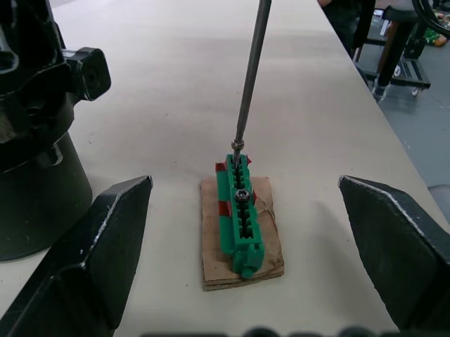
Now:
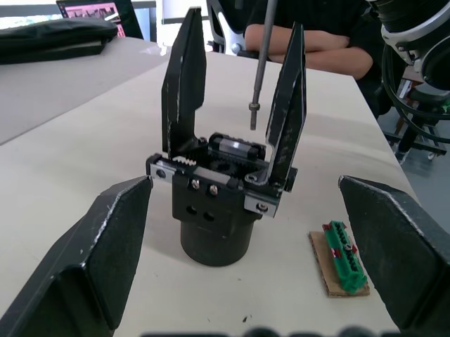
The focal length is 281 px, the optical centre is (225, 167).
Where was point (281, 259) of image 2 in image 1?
hidden
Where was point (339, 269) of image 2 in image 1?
[223, 237]
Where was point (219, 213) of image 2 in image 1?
out of view
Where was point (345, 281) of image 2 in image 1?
[233, 258]
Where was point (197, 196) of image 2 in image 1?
out of view
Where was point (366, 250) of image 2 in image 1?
on the gripper
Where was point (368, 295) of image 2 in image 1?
[281, 275]
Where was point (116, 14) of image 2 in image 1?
out of view
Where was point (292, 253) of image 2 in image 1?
[163, 216]
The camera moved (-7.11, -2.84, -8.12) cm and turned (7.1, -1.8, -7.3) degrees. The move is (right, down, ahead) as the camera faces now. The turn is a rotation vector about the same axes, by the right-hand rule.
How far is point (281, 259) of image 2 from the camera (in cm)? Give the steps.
Same point in image 1: hidden, so can't triangulate
Depth ~ 18.6 cm
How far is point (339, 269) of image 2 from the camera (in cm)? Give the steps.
Same point in image 1: (223, 237)
Lens distortion: small
Without the rotation = (223, 237) rotated by (-7.1, 1.8, 7.3) degrees = (220, 275)
Shift in x = 220 - 339 = -119 px
Pixels from centre = 220 - 225 = -5 px
Depth = (focal length * move right - pixels from centre * move ahead) / shift = (281 * (-7.11) - (-5) * (-8.12)) / (-119) = (-1997.91 - 40.6) / (-119) = -2038.51 / (-119) = 17.1 cm
